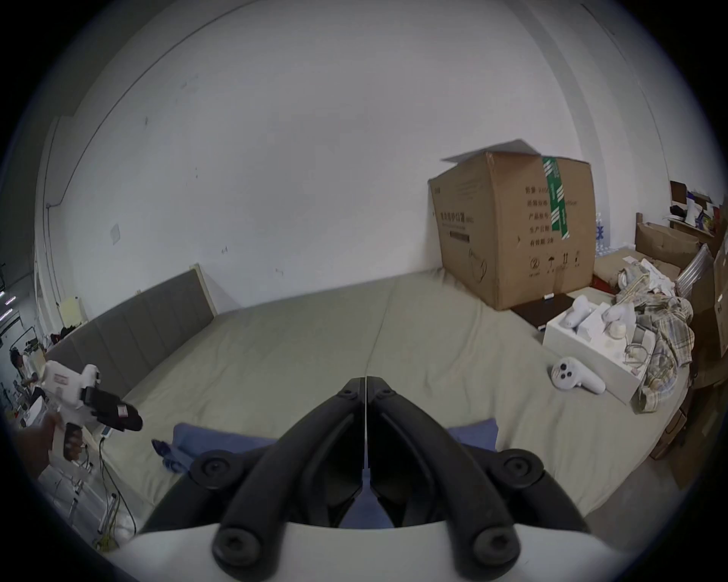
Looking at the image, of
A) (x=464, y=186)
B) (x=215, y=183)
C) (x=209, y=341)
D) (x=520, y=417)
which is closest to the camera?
(x=520, y=417)

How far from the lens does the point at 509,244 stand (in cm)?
53.3

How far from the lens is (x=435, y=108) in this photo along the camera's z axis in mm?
863

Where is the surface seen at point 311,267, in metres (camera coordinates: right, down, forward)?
(-0.295, -0.133, 1.175)

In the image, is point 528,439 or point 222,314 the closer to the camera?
point 528,439

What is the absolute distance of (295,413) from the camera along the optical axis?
396mm

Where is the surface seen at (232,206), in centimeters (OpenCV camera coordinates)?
(-77.1, -49.8, 105.2)

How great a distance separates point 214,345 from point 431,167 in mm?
1374

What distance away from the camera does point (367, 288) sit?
3.510ft

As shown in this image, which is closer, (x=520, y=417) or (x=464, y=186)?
(x=520, y=417)

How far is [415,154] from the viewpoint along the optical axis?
0.97 m

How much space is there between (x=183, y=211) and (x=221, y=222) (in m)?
0.36

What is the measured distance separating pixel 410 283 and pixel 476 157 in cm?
63.0

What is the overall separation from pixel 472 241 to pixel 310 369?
68.6 centimetres

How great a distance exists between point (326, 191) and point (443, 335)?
0.91 metres

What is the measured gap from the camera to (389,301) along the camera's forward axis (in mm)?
862

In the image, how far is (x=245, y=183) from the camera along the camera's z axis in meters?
1.01

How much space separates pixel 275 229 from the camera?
1.10 m

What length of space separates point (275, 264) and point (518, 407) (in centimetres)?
123.8

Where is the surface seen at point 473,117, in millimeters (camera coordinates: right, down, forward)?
(629, -1005, 865)

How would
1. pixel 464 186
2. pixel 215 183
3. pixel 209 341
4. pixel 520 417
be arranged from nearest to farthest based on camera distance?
pixel 520 417 < pixel 464 186 < pixel 209 341 < pixel 215 183

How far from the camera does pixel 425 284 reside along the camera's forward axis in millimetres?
952

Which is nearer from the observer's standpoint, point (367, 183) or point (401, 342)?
point (401, 342)
